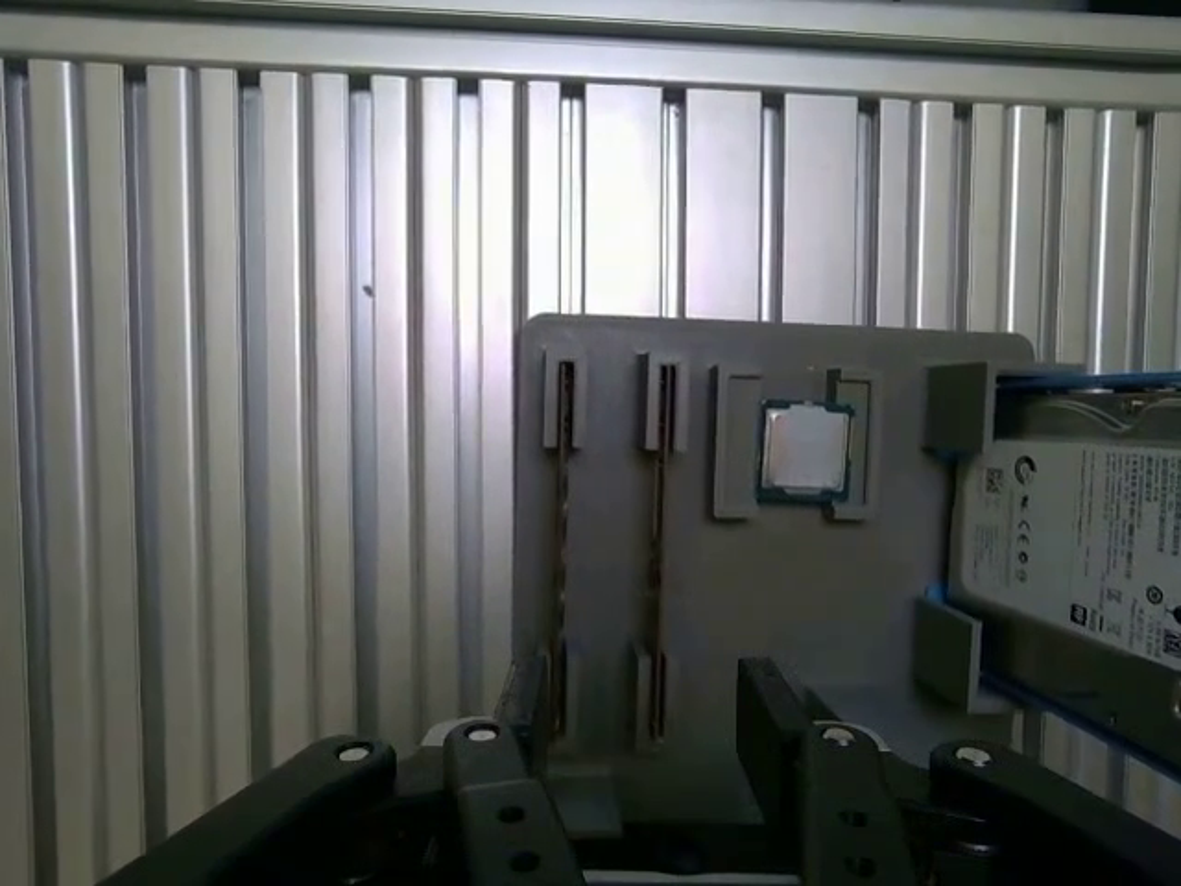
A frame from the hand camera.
If the camera had to dodge the square silver processor, which way should it dodge, left or right? left
Which direction, right or left, would you tug the square silver processor to get it nearer the middle of the image? left
